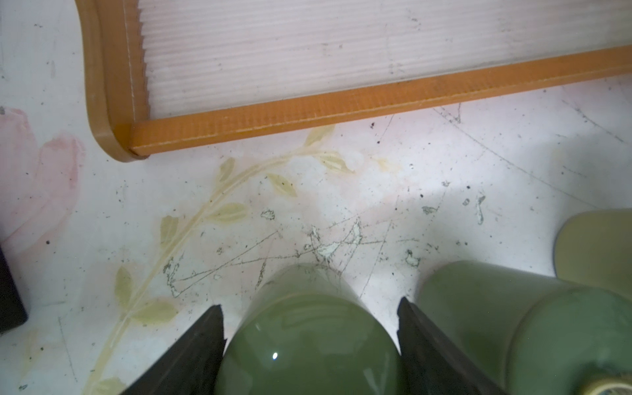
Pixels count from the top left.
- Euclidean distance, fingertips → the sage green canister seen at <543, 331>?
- 92 millimetres
